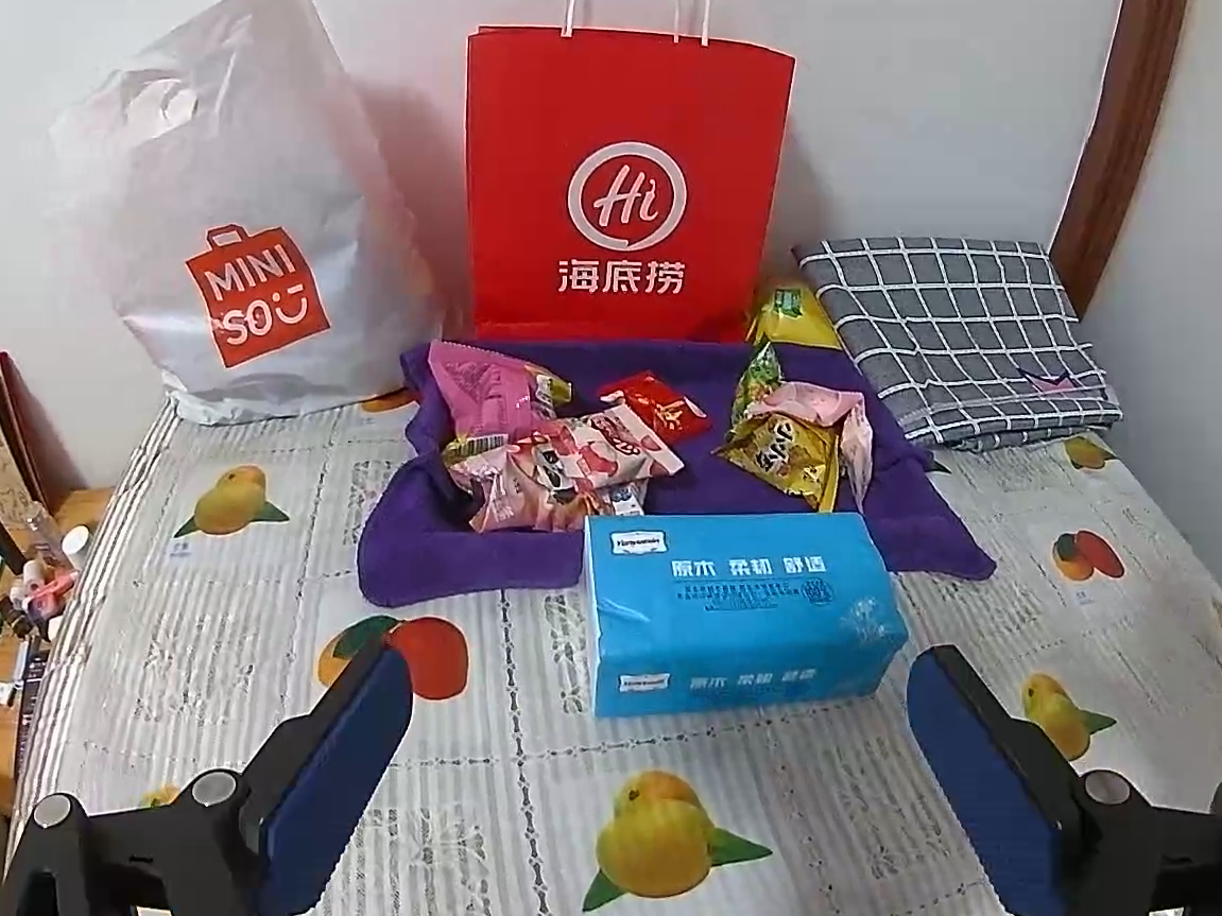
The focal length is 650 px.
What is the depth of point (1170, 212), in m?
0.529
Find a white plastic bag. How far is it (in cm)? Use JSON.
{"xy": [243, 224], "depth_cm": 33.3}
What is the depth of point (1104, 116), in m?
0.546
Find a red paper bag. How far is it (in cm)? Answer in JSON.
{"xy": [620, 157], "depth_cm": 41.2}
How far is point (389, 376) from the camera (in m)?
0.466
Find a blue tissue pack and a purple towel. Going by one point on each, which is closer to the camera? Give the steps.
Blue tissue pack: pixel (709, 612), depth ≈ 29.3 cm
Purple towel: pixel (419, 550), depth ≈ 33.3 cm
Compare the depths: 29.3 < 33.3
Answer: blue tissue pack
